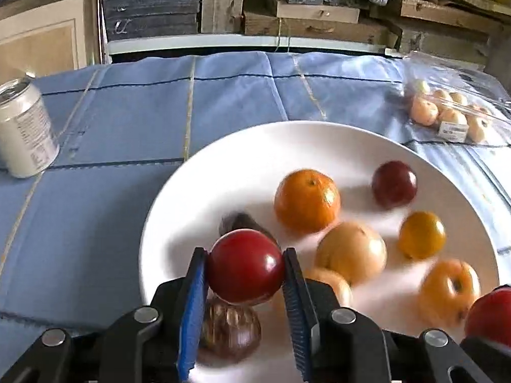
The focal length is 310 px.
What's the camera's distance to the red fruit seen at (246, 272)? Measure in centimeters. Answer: about 10.4cm
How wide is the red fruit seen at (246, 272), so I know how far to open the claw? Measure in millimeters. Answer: about 28mm
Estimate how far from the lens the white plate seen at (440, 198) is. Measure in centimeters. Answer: about 23.0cm
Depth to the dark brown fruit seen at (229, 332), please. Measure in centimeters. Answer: about 14.3cm
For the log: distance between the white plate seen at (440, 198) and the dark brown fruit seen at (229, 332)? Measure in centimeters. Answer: about 20.5cm
